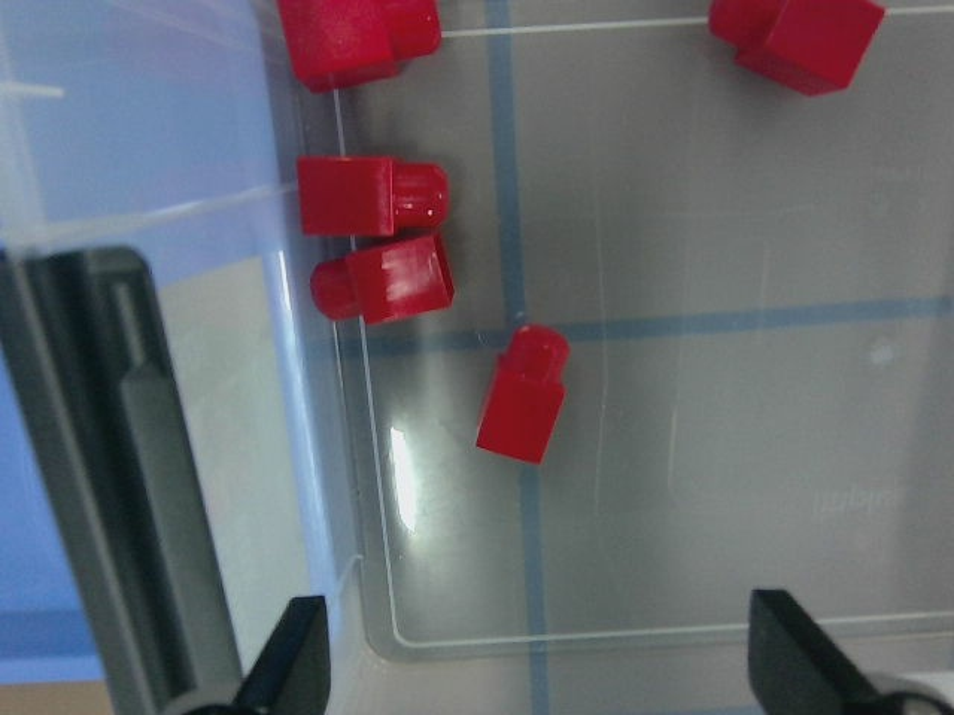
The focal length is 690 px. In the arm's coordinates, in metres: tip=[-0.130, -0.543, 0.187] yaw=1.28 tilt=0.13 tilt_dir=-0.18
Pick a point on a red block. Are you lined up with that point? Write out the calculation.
Red block: pixel (525, 401)
Where the gripper would land: (506, 413)
Gap right in the image ≈ 0.008 m
Gap up in the image ≈ 0.004 m
Image right, in the arm's axes = (cos(yaw), sin(yaw)) = (cos(1.28), sin(1.28)) = (0.287, 0.958)
Image up, in the arm's axes = (-sin(yaw), cos(yaw)) = (-0.958, 0.287)
Move = gap right · image right + gap up · image up = 0.008 · (0.287, 0.958) + 0.004 · (-0.958, 0.287) = (-0.002, 0.009) m
Target = tip + move = (-0.130, -0.543) + (-0.002, 0.009) = (-0.132, -0.534) m
Distance to move = √((-0.002)² + 0.009²) = 0.009 m
Lined up (within 0.02 m)? 0.009 < 0.02, so yes
